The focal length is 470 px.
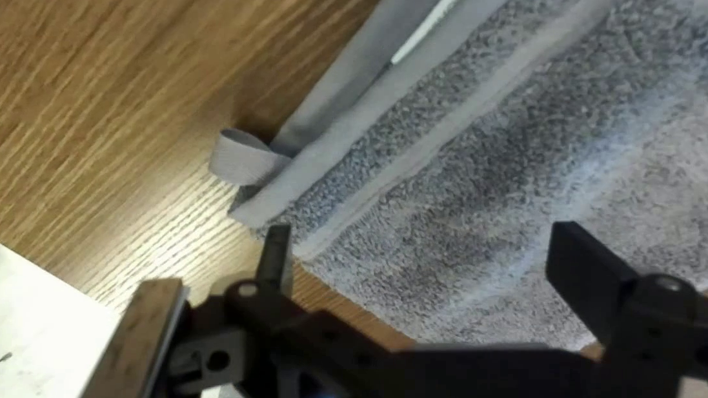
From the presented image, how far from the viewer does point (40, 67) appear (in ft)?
0.592

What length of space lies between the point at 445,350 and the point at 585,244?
0.224ft

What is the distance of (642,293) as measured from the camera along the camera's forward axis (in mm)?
115

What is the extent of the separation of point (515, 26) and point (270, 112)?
0.312ft

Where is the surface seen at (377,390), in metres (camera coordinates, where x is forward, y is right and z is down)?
(0.075, 0.004, 0.030)

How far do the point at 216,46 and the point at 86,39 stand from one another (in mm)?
49

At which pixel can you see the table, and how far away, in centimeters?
(98, 118), 19.3 centimeters

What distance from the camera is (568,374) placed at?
0.090 m

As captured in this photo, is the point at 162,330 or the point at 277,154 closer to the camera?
the point at 162,330

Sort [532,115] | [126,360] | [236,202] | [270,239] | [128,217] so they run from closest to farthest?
[126,360], [270,239], [532,115], [236,202], [128,217]

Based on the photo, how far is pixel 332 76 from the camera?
0.577ft

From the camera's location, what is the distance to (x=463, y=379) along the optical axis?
0.087 m

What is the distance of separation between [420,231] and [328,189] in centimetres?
4.4

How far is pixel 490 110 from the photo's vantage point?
16.8cm

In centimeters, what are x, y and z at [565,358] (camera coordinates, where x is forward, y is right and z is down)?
(9.5, 4.1, 3.1)

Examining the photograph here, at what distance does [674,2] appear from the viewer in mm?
142

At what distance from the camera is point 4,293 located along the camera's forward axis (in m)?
1.308

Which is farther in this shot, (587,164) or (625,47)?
(587,164)
